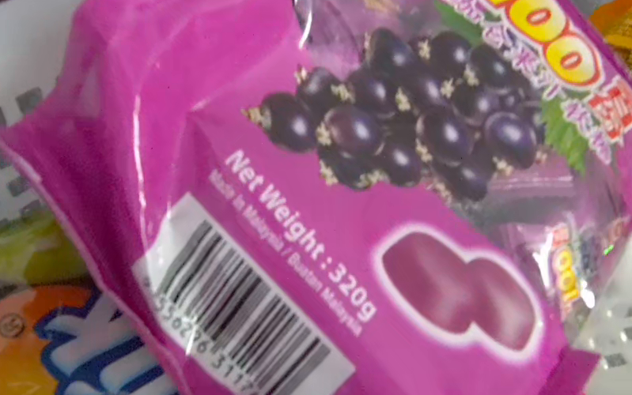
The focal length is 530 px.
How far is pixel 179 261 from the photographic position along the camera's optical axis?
10.4cm

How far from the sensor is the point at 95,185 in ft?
0.35

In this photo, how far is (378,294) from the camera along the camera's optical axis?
105 millimetres

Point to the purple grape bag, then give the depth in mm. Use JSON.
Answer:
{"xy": [357, 203], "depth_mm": 113}

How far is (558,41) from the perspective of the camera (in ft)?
0.54

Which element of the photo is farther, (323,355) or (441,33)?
(441,33)

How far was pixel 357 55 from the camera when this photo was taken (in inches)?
5.31

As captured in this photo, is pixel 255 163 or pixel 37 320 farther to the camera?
pixel 37 320

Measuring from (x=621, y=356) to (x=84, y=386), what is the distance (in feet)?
0.71

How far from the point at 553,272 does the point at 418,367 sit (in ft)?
0.16

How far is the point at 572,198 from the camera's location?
142 mm

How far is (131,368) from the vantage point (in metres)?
0.14

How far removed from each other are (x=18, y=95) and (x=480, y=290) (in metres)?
0.12

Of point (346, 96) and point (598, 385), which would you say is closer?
point (346, 96)

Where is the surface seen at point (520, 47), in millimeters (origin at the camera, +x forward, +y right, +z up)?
(159, 59, 40)

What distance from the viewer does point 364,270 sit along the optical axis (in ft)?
0.35

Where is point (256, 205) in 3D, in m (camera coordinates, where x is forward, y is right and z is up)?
(0.106, -0.012, -0.002)

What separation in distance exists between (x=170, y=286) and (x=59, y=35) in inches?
2.70
